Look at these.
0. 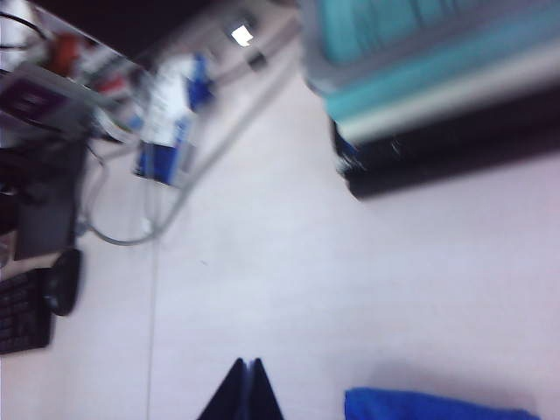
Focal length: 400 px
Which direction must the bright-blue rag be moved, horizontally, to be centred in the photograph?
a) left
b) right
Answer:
a)
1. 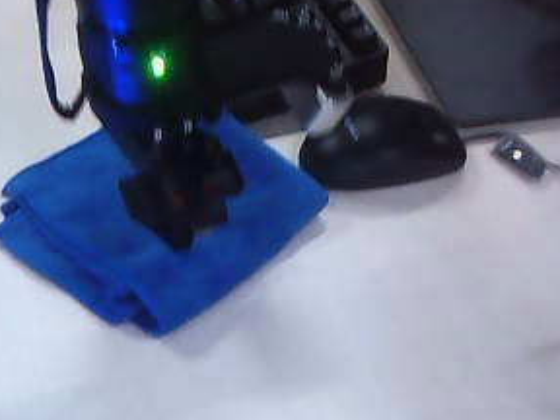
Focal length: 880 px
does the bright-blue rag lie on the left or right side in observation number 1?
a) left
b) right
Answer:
a)
